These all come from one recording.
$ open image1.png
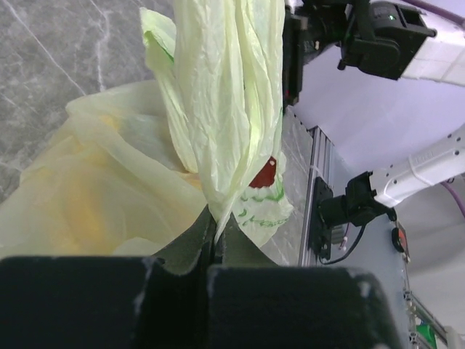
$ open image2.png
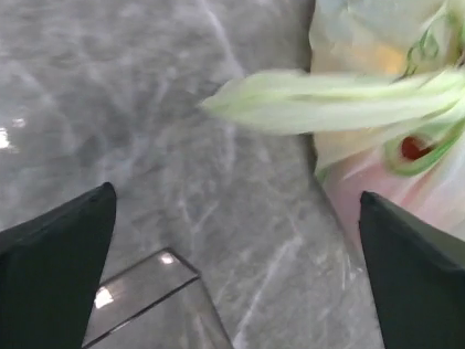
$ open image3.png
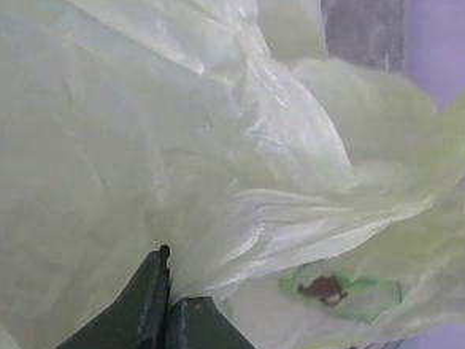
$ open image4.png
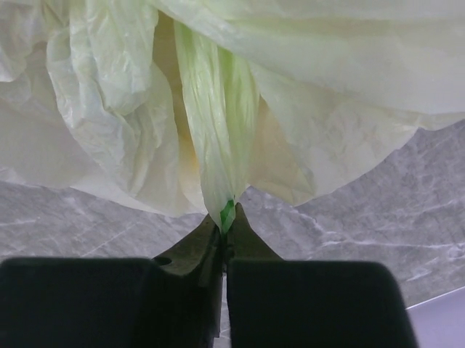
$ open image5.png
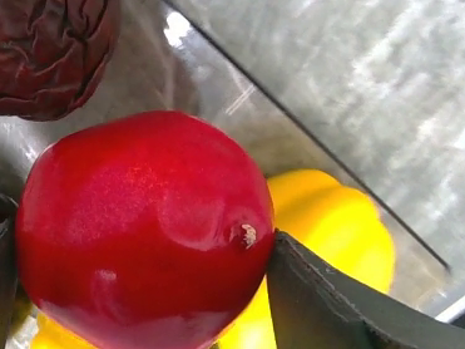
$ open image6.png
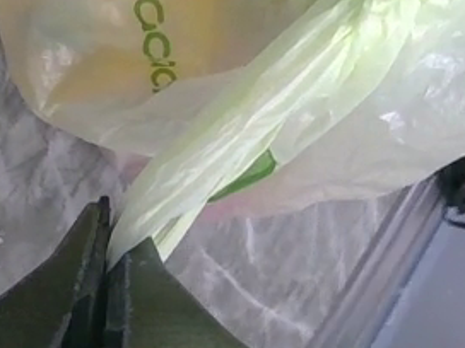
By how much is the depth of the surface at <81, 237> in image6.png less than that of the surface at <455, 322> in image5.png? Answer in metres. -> 0.207
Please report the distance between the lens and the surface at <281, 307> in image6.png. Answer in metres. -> 0.438
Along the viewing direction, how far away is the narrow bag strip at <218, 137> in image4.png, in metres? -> 0.128
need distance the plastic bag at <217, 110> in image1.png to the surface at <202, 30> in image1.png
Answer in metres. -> 0.028
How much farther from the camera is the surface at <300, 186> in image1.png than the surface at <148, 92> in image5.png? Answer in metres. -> 0.450
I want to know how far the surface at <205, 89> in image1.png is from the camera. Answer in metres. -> 0.106
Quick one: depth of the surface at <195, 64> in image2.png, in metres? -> 0.298
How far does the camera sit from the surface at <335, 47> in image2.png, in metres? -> 0.284
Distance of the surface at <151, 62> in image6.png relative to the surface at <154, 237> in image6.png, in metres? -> 0.081
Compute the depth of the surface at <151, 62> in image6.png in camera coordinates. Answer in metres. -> 0.191
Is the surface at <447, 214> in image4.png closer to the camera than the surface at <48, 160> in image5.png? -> No
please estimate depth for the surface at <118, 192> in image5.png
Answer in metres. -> 0.115
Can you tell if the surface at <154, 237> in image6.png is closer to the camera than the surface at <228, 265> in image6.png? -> Yes
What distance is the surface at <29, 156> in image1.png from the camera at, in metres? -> 0.281
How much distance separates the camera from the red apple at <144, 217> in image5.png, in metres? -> 0.114
